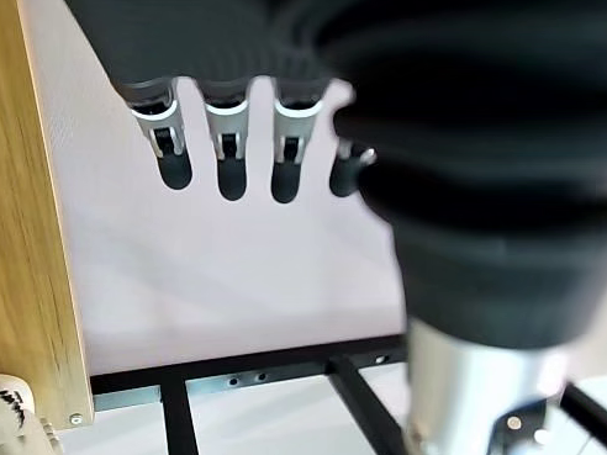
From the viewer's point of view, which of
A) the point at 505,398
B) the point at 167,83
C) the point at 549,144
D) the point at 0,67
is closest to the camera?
the point at 549,144

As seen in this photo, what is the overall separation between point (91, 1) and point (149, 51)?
0.56 inches

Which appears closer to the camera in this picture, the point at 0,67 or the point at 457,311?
the point at 457,311

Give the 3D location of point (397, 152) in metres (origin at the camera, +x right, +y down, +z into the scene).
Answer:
(0.015, -0.012, 0.062)

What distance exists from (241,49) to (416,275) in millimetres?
52

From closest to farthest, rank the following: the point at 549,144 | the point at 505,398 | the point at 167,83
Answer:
the point at 549,144, the point at 505,398, the point at 167,83

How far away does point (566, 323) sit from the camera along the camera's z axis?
6.5 centimetres

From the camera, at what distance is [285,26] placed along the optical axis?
6.6 cm

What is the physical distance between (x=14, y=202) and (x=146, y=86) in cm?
11.3

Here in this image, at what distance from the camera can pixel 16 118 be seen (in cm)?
15.8

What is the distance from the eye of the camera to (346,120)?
2.87 inches

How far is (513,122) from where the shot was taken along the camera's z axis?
50 mm

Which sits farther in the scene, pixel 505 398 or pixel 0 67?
pixel 0 67

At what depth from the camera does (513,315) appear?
62mm

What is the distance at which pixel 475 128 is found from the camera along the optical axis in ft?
0.171

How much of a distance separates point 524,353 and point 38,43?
287mm

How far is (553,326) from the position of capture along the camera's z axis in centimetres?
6.4

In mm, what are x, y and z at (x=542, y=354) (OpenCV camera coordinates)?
(42, 23, 69)

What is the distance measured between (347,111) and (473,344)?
4.8 centimetres

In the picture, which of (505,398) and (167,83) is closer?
(505,398)

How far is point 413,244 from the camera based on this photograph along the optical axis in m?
0.064

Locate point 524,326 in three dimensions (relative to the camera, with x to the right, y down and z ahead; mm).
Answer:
(36, 16, 63)
